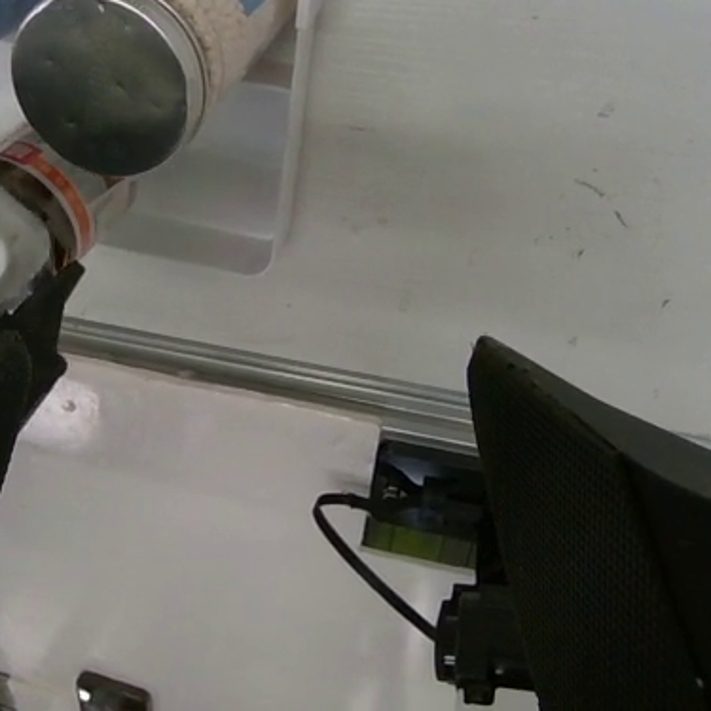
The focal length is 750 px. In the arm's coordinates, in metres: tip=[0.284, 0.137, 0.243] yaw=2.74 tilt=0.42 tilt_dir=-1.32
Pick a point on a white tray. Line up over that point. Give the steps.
White tray: at (215, 207)
Spot straight below the gripper: (400, 46)
Offset right in the image ≈ -0.092 m
Offset up in the image ≈ -0.095 m
Image right, in the arm's axes = (cos(yaw), sin(yaw)) = (cos(2.74), sin(2.74)) = (-0.920, 0.391)
Image up, in the arm's axes = (-sin(yaw), cos(yaw)) = (-0.391, -0.920)
Move = offset right × image right + offset up × image up = -0.092 × (-0.920, 0.391) + (-0.095) × (-0.391, -0.920) = (0.122, 0.051) m
New position = tip + move = (0.284, 0.137) + (0.122, 0.051) = (0.406, 0.188) m
Length of the move = √(0.122² + 0.051²) = 0.132 m
Lined up before the move (within 0.02 m)? 0.132 ≥ 0.02, so no
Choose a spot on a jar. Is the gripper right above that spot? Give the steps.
Jar: at (131, 52)
Spot straight below the gripper: (400, 46)
Offset right in the image ≈ -0.058 m
Offset up in the image ≈ 0.034 m
Image right, in the arm's axes = (cos(yaw), sin(yaw)) = (cos(2.74), sin(2.74)) = (-0.920, 0.391)
Image up, in the arm's axes = (-sin(yaw), cos(yaw)) = (-0.391, -0.920)
Move = offset right × image right + offset up × image up = -0.058 × (-0.920, 0.391) + 0.034 × (-0.391, -0.920) = (0.040, -0.054) m
New position = tip + move = (0.284, 0.137) + (0.040, -0.054) = (0.324, 0.083) m
Length of the move = √(0.040² + (-0.054)²) = 0.067 m
Lined up (within 0.02 m)? 0.067 ≥ 0.02, so no
